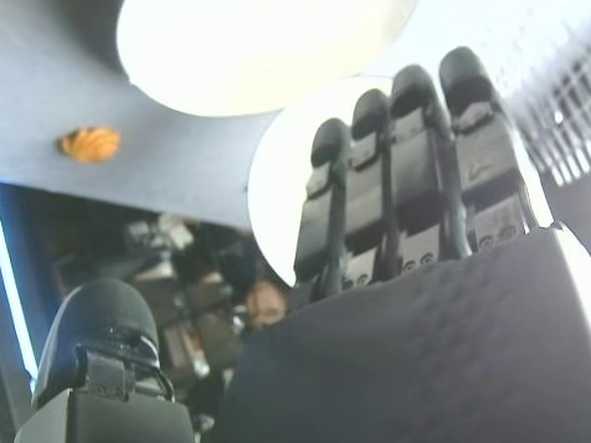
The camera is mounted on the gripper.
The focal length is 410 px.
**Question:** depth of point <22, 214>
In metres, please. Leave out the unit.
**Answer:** 0.636

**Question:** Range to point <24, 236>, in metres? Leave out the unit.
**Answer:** 0.623

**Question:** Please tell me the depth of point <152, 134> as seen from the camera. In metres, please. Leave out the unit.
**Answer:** 0.385

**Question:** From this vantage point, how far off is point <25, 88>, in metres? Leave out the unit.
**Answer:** 0.276

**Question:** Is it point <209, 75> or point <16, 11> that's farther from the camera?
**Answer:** point <209, 75>

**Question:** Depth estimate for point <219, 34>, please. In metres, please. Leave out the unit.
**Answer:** 0.290

